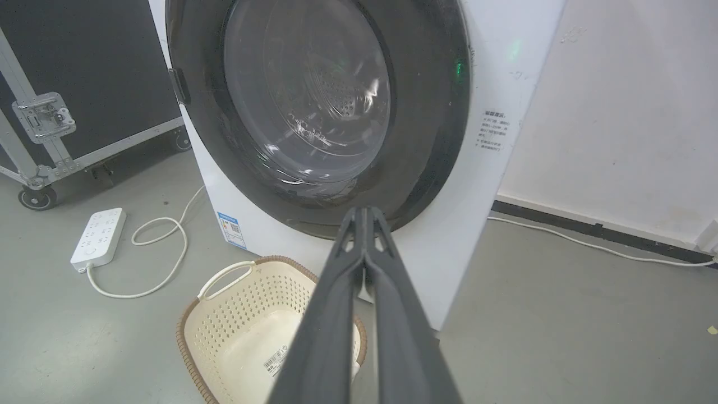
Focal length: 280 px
<question>Which sits in front relative to the camera, the surface at (560, 229) or the surface at (173, 184)?</question>
<answer>surface at (560, 229)</answer>
<question>From the camera's point of view, is the surface at (648, 180) or the surface at (152, 95) farther away?</question>
<answer>surface at (152, 95)</answer>
<question>I wonder if the surface at (304, 123) is further away from the camera than the surface at (472, 105).</question>
<answer>yep</answer>
<question>The surface at (456, 35) — depth? (Unit: inches) Leave out the unit.</question>
<answer>10.4</answer>
